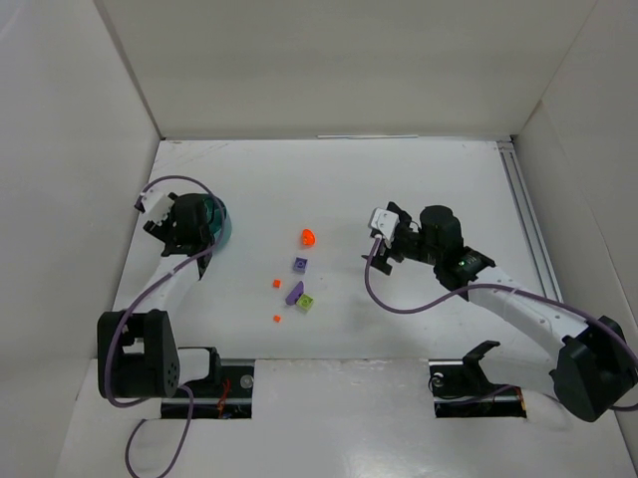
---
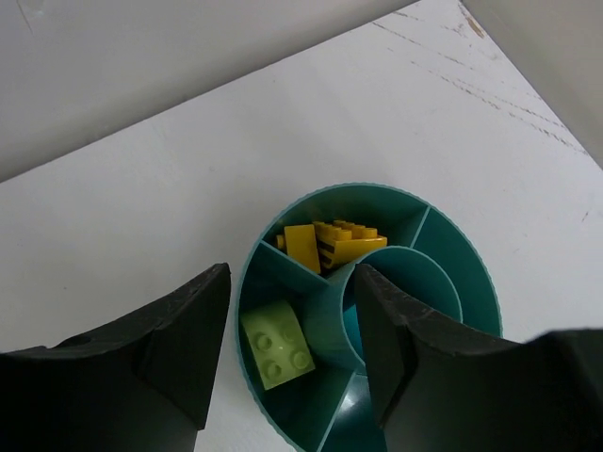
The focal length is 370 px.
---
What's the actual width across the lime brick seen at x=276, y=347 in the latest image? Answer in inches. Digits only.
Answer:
1.2
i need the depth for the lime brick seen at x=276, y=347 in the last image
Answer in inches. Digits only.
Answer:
8.1
